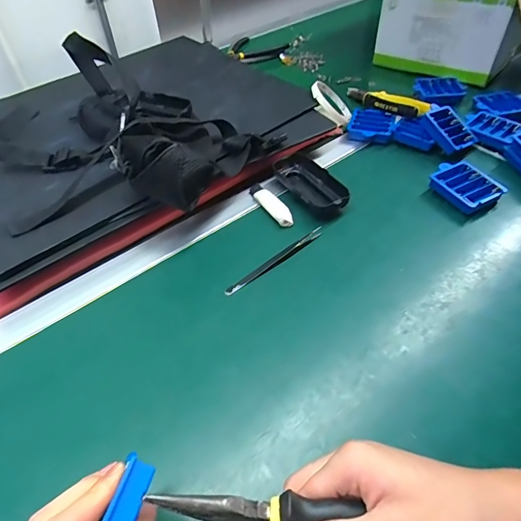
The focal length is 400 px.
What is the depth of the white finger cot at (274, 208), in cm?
50.7
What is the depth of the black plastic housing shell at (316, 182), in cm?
51.7
